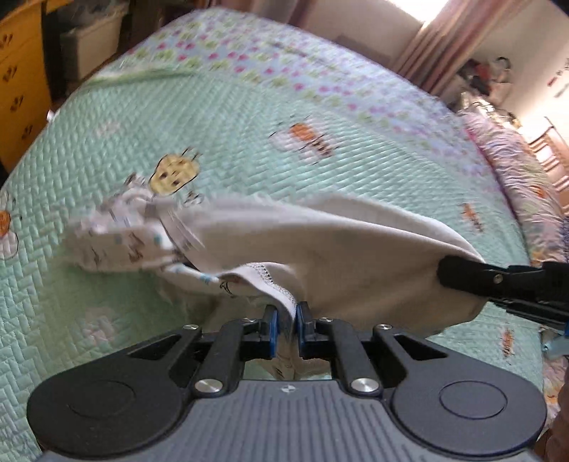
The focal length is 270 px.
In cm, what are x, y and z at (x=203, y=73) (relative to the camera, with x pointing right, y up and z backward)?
(-21.1, 42.6, -53.7)

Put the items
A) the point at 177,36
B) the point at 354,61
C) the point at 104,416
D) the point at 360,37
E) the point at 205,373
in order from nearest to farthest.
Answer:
the point at 104,416 → the point at 205,373 → the point at 177,36 → the point at 354,61 → the point at 360,37

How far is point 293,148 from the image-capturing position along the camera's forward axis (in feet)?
1.64

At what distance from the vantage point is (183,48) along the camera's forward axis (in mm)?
569

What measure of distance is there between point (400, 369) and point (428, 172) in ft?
2.49

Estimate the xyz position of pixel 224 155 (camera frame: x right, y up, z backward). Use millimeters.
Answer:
(-111, 154, -430)

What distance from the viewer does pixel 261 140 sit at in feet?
1.58

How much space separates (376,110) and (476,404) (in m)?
0.88

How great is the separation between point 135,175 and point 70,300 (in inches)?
8.22

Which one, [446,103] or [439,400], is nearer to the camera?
[439,400]

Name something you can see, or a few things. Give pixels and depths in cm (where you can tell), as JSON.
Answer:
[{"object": "green quilt", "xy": [107, 302], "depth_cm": 26.2}, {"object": "white garment", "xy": [320, 245]}]

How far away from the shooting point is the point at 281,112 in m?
0.55

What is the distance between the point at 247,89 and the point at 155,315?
0.53m

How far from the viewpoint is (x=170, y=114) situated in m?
0.43

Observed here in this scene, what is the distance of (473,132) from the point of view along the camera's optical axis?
3.642 ft

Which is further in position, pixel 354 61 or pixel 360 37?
pixel 360 37

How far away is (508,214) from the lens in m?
0.85

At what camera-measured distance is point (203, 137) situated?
17.03 inches
